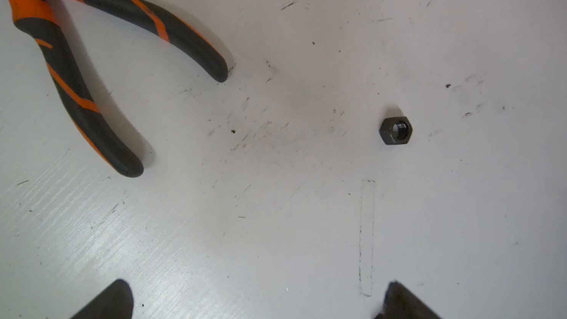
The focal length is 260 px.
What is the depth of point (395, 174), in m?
0.214
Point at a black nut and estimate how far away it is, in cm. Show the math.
Pixel: (395, 131)
Endpoints: (379, 131), (412, 130)
Size in the image = sqrt((412 - 379)^2 + (131 - 130)^2) = 33 px
Physical size ≈ 2.5 cm
Distance = focal length * physical size / size in the image = 260 * 2.5 / 33 = 19.7 cm
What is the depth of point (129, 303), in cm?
9.5
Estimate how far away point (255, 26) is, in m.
0.188
